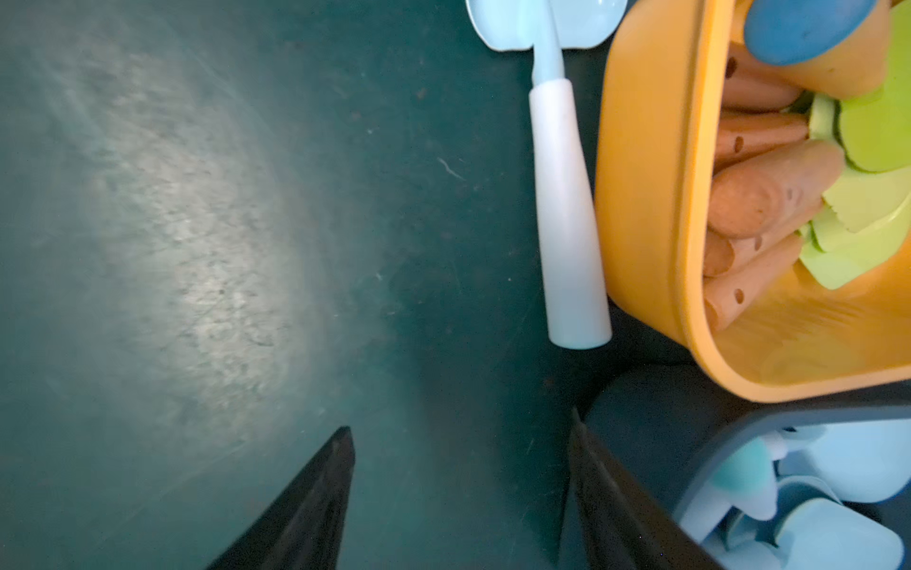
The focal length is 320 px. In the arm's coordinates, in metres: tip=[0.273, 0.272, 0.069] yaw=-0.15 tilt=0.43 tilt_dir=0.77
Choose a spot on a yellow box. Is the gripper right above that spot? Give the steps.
Yellow box: at (814, 341)
Where the gripper would land: (432, 367)
Offset right in the image ~ 0.173 m
Offset up in the image ~ 0.014 m
Image right, in the arm's axes = (cos(yaw), sin(yaw)) = (cos(-0.15), sin(-0.15)) = (0.989, -0.149)
Image up, in the arm's axes = (-sin(yaw), cos(yaw)) = (0.149, 0.989)
Move = offset right * image right + offset up * image up = 0.173 * (0.989, -0.149) + 0.014 * (0.149, 0.989) = (0.173, -0.012) m
New position = tip + move = (0.273, 0.272) + (0.173, -0.012) = (0.446, 0.260) m
Length of the move = sqrt(0.173**2 + (-0.012)**2) = 0.173 m
Lined up (within 0.02 m)? 0.173 >= 0.02, so no
